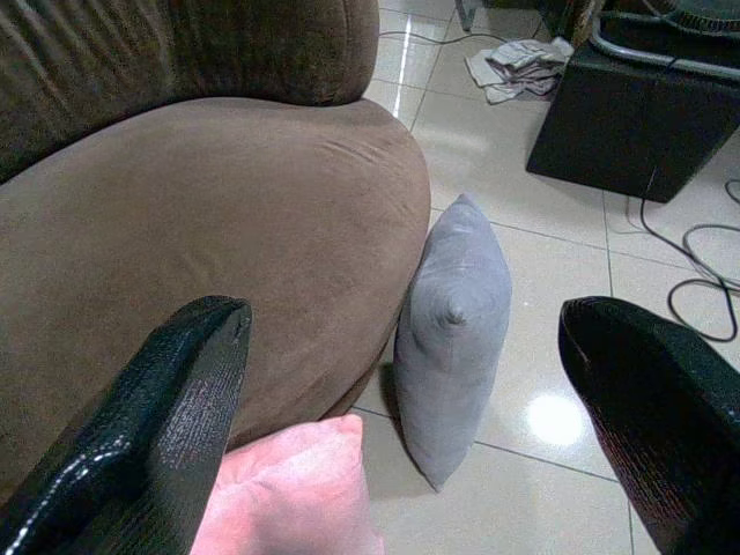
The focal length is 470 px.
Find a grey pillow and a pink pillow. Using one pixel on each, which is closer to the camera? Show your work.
Grey pillow: pixel (457, 330), depth ≈ 53.1 cm
Pink pillow: pixel (295, 491), depth ≈ 43.9 cm
Comparison: 43.9 < 53.1
Closer: pink pillow
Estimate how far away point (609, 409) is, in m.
0.086
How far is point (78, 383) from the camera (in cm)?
44.0
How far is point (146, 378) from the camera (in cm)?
6.6
